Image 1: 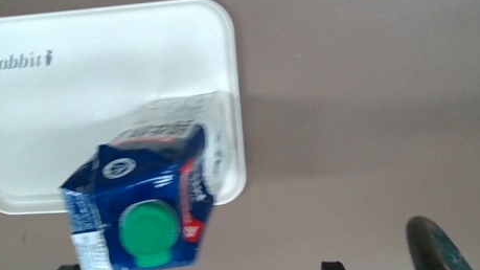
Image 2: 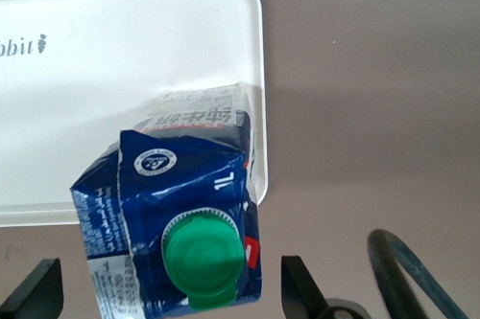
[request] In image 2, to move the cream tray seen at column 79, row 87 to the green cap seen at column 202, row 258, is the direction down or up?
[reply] down
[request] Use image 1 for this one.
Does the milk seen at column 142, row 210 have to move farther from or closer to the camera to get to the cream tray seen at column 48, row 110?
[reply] farther
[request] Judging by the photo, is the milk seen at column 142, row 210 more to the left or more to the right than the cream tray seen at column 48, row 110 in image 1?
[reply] right
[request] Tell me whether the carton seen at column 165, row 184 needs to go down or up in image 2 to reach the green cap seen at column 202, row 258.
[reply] down
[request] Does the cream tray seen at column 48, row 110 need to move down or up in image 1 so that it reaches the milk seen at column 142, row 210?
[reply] down
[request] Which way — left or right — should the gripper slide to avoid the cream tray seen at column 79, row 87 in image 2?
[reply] right
